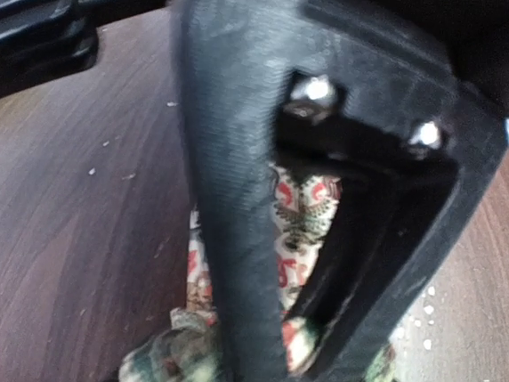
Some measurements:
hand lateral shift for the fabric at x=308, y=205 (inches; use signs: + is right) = 1.0
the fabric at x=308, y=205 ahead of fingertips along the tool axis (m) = 0.052
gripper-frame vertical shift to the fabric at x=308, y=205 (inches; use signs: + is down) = -1.2
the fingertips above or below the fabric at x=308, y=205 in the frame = below
